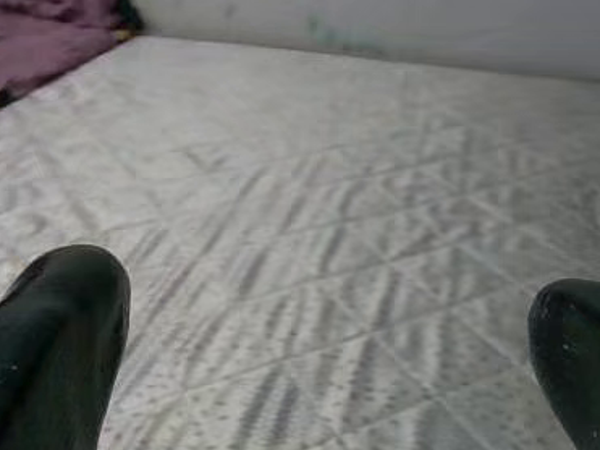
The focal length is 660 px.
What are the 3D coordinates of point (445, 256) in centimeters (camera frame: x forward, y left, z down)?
(74.9, -16.6, 3.7)

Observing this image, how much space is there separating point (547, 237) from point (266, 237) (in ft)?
1.110

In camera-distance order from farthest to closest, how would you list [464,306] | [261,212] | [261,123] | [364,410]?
[261,123]
[261,212]
[464,306]
[364,410]

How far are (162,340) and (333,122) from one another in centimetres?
56.5

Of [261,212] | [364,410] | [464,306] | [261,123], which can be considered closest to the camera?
[364,410]

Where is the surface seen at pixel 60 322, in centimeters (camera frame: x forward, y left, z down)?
(7.5, 2.8, 1.1)

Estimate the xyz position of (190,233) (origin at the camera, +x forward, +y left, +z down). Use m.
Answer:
(0.774, 0.130, 0.011)

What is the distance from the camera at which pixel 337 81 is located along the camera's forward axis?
1232 mm

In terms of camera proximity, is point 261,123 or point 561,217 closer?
point 561,217

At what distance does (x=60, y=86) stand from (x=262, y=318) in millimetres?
759

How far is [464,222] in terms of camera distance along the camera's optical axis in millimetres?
814

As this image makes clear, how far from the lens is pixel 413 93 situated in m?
1.190

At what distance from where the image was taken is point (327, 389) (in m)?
0.567

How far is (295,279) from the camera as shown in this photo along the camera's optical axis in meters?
0.703

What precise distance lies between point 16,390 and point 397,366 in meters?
0.554

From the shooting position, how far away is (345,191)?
0.869m

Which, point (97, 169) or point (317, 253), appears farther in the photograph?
point (97, 169)

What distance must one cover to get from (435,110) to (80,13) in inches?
30.53

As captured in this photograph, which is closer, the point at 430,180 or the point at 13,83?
the point at 430,180

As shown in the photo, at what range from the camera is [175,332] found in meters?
0.624

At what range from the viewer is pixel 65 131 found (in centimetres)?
102.6

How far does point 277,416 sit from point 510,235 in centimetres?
39.9

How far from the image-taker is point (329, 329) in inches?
24.99
